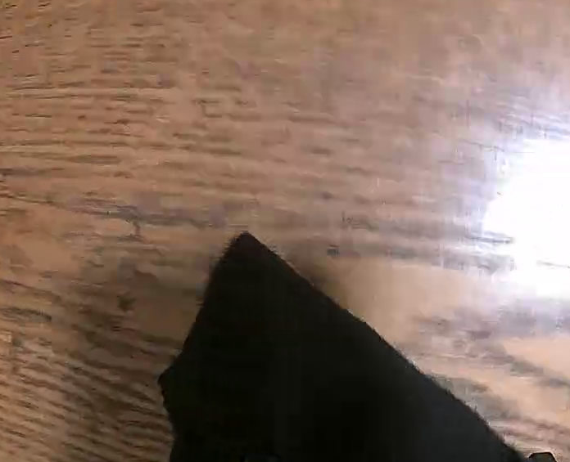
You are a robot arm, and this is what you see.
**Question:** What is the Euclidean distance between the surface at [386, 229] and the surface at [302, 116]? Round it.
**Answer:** about 0.05 m

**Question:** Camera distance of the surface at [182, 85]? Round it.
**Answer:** about 0.17 m

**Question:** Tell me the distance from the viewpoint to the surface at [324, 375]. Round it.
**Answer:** about 0.14 m

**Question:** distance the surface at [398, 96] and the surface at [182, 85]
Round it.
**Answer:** about 0.07 m

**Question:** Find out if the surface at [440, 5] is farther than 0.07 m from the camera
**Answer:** yep

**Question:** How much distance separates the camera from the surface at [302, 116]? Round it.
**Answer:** about 0.17 m

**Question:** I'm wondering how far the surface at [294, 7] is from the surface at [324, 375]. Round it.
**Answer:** about 0.12 m

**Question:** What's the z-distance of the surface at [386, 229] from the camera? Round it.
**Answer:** about 0.16 m

